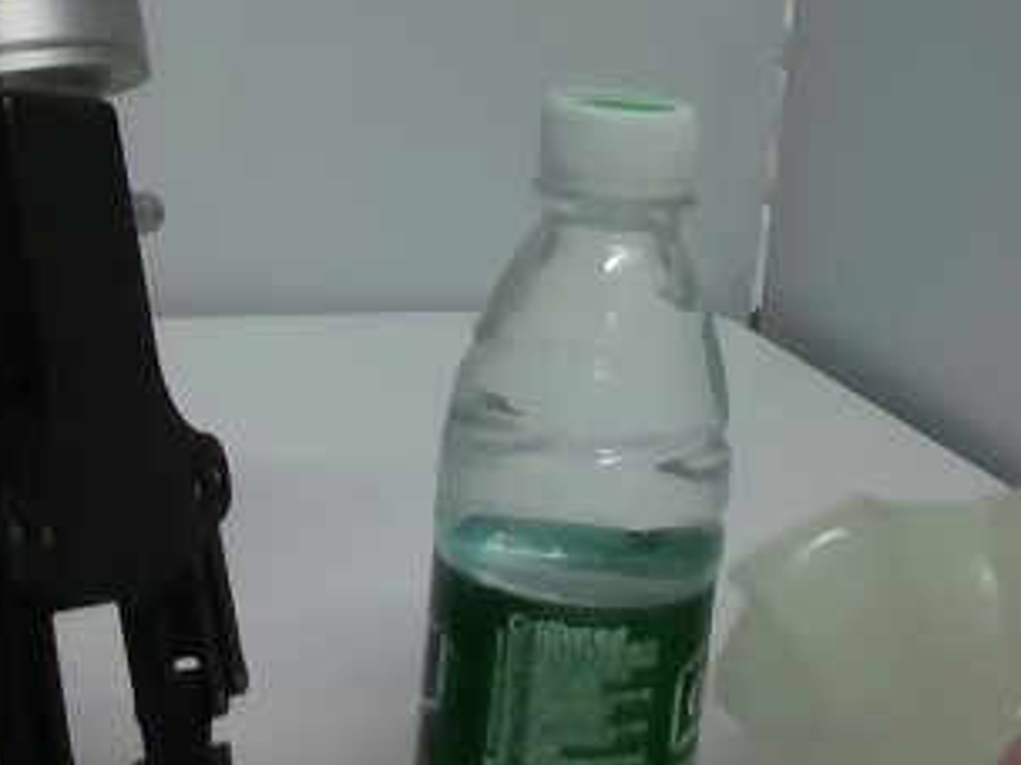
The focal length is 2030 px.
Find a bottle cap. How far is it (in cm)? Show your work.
Position in the image: (612, 145)
Edges: (541, 140), (696, 146)
Apparent size = √((696 − 541)² + (146 − 140)²) = 155 px
Actual size ≈ 3.1 cm
Depth = focal length × actual size / apparent size = 2030 × 3.1 / 155 = 40.6 cm
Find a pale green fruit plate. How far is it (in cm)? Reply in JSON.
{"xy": [901, 635], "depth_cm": 52.3}
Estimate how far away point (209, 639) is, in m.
0.396
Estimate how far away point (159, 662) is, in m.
0.391
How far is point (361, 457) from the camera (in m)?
0.707
